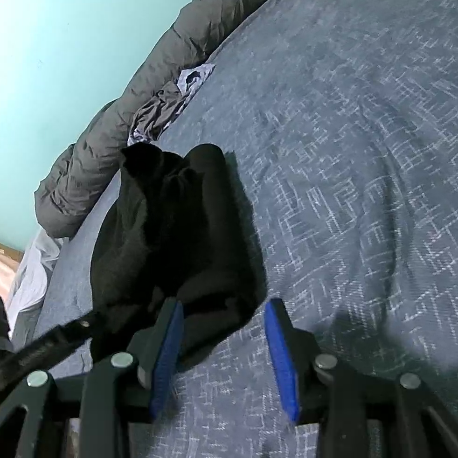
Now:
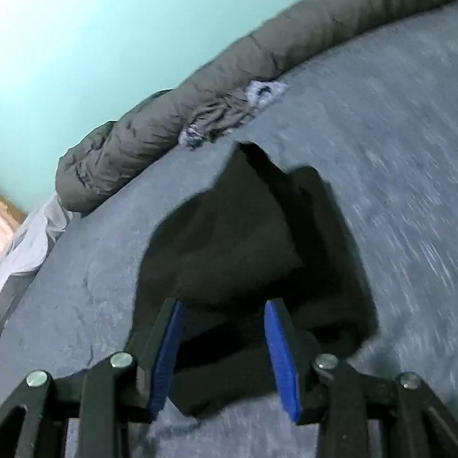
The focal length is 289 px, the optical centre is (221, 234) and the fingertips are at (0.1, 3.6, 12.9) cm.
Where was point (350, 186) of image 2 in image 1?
[248, 151]
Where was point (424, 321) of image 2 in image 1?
[309, 273]
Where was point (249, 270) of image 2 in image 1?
[124, 265]
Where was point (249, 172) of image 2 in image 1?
[126, 174]
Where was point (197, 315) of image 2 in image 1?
[118, 311]
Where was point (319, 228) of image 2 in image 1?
[204, 203]
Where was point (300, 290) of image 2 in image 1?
[182, 269]
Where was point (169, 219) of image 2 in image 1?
[104, 230]
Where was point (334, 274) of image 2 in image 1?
[214, 245]
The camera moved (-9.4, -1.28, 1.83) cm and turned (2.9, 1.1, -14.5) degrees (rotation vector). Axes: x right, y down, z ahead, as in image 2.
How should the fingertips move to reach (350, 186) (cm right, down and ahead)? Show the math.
Same point in image 1: (248, 151)
Lens distortion: too large to triangulate
Depth ≈ 28.3 cm
Right of the camera ≈ 13.7 cm
Down from the camera ≈ -5.1 cm
Offset = (right, down, depth) - fingertips = (13.7, -5.1, 28.3) - (0.1, 3.6, 12.9) = (13.6, -8.7, 15.4) cm
Between the fingers? no
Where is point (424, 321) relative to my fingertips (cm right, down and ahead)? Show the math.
Same point in image 1: (309, 273)
Lens distortion: too large to triangulate
Depth ≈ 15.2 cm
Right of the camera ≈ 13.6 cm
Down from the camera ≈ 5.8 cm
Offset = (right, down, depth) - fingertips = (13.6, 5.8, 15.2) - (0.1, 3.6, 12.9) = (13.5, 2.2, 2.3) cm
Between the fingers? no
